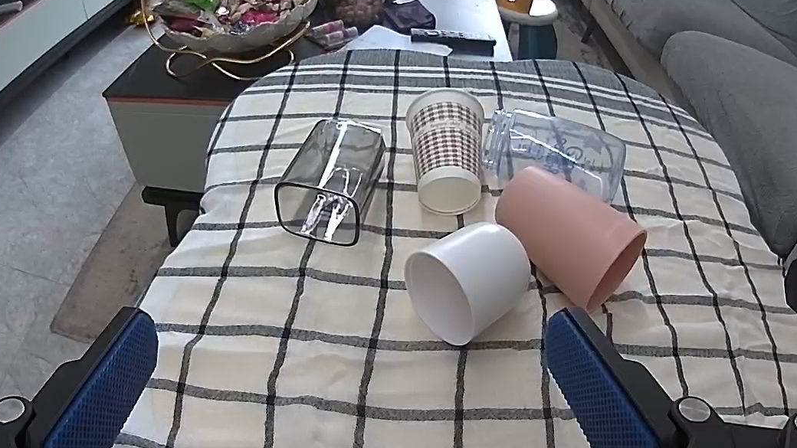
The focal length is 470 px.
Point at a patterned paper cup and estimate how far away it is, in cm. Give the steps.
Position in the image: (443, 150)
Edge pixels: (445, 123), (448, 214)
Size in the image = √((448 - 445)² + (214 - 123)²) = 91 px
True size ≈ 7.6 cm
Distance from the camera = focal length · true size / size in the image = 470 · 7.6 / 91 = 39.3 cm
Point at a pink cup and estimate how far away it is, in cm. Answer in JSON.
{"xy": [579, 240], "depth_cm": 29.2}
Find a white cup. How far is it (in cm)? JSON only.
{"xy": [469, 278], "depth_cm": 26.8}
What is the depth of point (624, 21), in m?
1.241
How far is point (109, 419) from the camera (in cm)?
7.6
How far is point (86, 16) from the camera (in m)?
1.646
